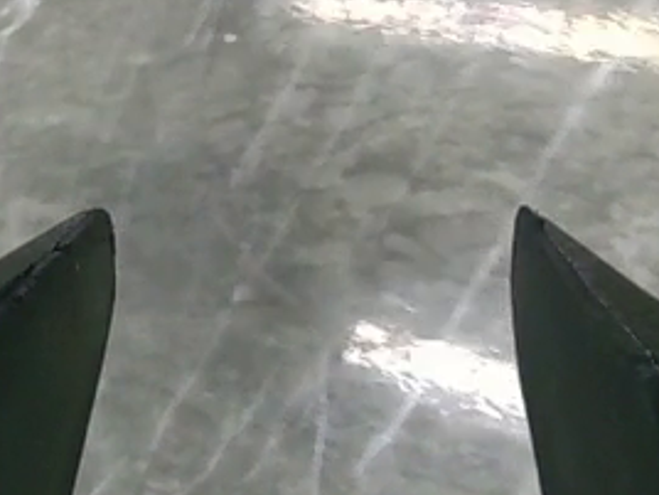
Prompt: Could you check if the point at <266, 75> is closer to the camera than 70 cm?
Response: yep

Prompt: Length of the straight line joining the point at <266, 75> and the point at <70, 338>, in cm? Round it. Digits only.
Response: 26

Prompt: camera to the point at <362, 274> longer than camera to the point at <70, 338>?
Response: yep

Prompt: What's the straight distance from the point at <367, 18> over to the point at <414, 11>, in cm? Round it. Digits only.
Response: 2

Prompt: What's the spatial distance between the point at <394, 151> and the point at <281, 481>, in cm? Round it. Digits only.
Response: 13

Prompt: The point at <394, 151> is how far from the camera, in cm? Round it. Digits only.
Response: 35

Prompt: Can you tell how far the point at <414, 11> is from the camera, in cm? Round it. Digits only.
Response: 34

